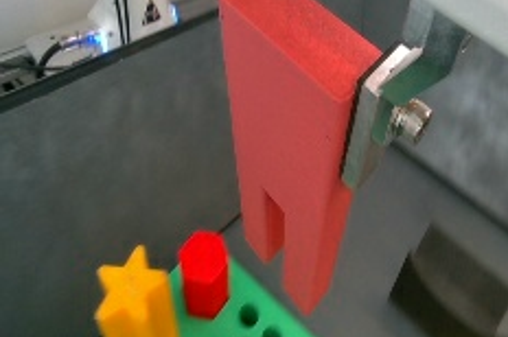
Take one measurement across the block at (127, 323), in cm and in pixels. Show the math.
Actual size ≈ 5.9 cm
Edges: (99, 329), (173, 315)
Size in pixels = sqrt((173 - 99)^2 + (329 - 315)^2) = 75 px
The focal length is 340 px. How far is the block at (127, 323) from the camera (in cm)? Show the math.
Distance = focal length * actual size / size in pixels = 340 * 5.9 / 75 = 26.7 cm
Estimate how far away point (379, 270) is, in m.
0.479
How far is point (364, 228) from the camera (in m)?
0.519
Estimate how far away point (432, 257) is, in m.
0.483
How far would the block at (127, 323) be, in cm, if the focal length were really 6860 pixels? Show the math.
Distance = focal length * actual size / size in pixels = 6860 * 5.9 / 75 = 539.7 cm
